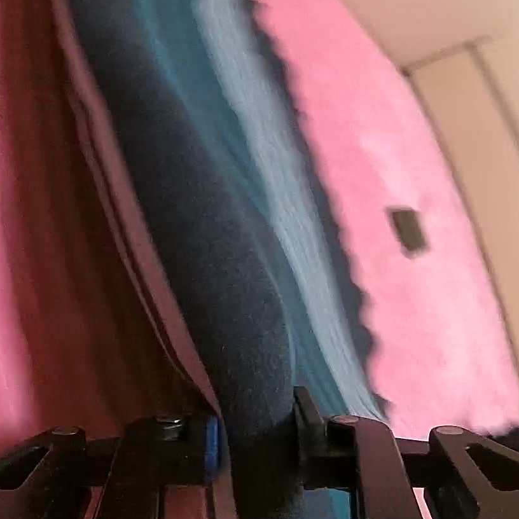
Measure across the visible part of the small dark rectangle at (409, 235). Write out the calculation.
Actual size ≈ 7.2 cm
Edge pixels: (401, 208), (416, 254)
Size in pixels = √((416 - 401)² + (254 - 208)²) = 48 px
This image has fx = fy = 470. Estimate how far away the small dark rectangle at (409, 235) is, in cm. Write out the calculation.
Distance from the camera = focal length · actual size / size in pixels = 470 · 7.2 / 48 = 70.5 cm
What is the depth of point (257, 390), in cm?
11.0
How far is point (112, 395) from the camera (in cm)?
16.0
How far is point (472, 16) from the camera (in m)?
1.201
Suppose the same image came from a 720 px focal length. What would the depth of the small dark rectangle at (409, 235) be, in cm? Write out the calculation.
Distance from the camera = focal length · actual size / size in pixels = 720 · 7.2 / 48 = 108.0 cm
